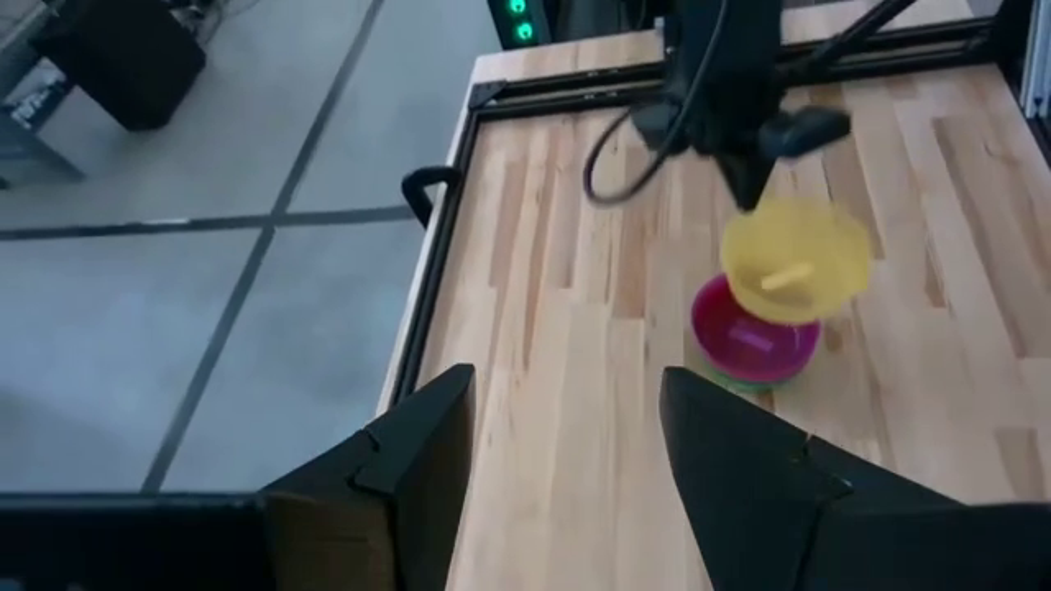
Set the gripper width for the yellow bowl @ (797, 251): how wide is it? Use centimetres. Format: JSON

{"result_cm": 12.8}

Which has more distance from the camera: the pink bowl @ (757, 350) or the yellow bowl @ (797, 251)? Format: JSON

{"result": "pink bowl"}

